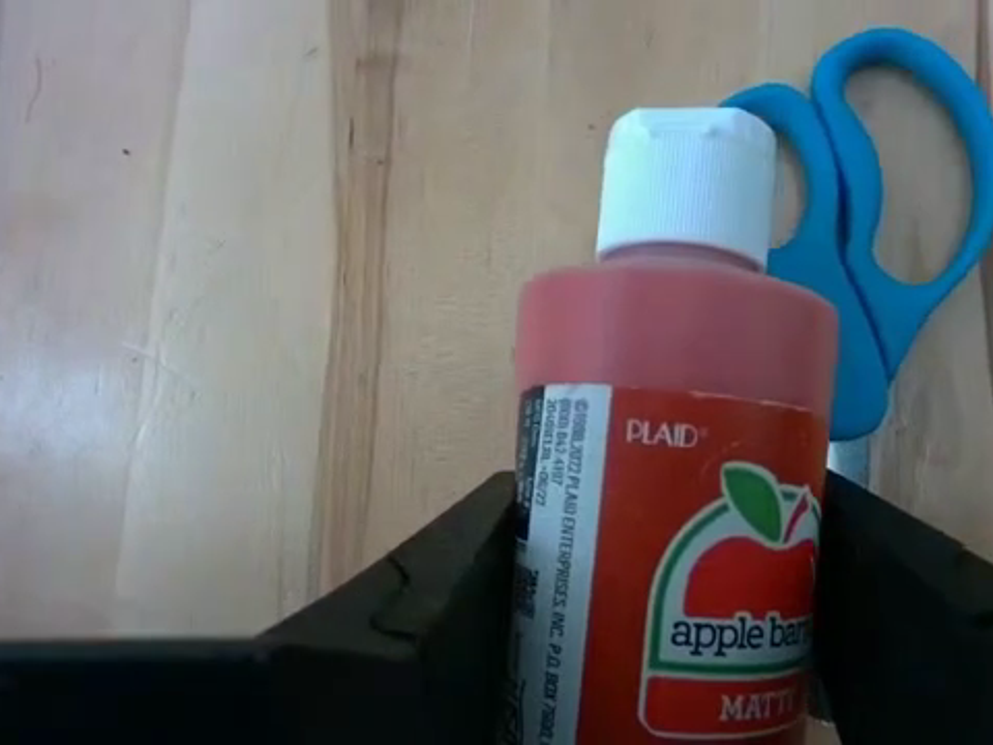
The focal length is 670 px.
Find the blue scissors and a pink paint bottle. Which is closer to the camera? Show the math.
Blue scissors: at (822, 259), depth ≈ 12.1 cm
Pink paint bottle: at (675, 348), depth ≈ 7.7 cm
Comparison: 7.7 < 12.1
Answer: pink paint bottle
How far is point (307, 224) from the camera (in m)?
0.144
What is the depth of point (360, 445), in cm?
13.4
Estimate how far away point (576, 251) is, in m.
0.134
